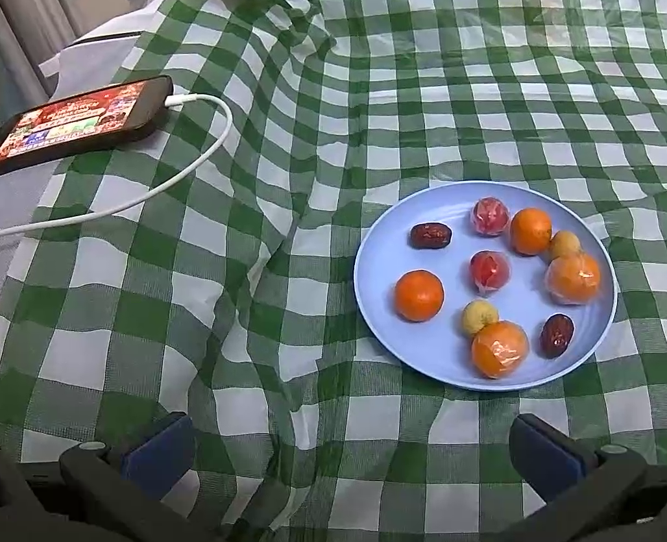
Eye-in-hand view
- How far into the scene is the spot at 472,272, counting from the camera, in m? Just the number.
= 0.354
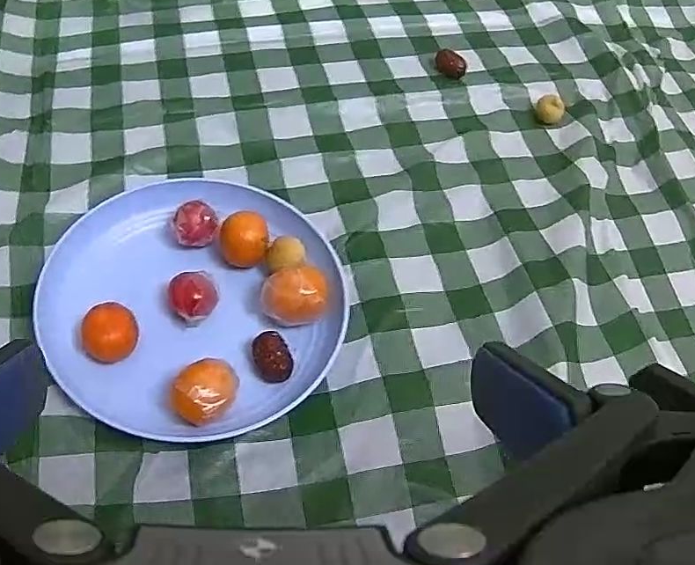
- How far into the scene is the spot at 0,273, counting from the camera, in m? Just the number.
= 0.417
